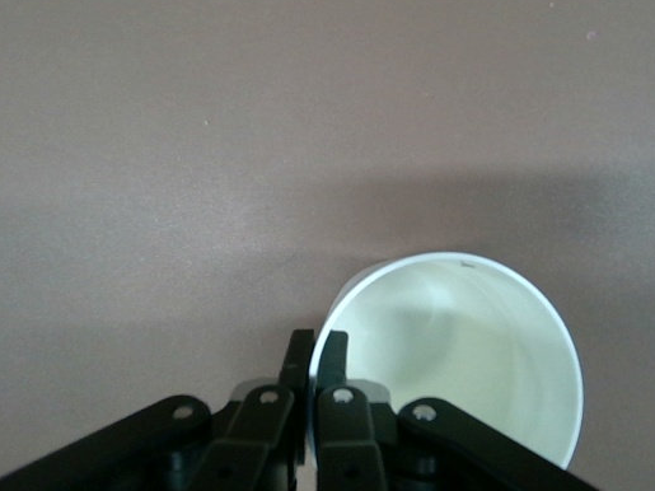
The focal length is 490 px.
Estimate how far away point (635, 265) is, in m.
0.21
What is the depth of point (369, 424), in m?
0.11
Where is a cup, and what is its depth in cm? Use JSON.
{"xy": [450, 326], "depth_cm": 19.9}
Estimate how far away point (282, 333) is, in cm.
21.6
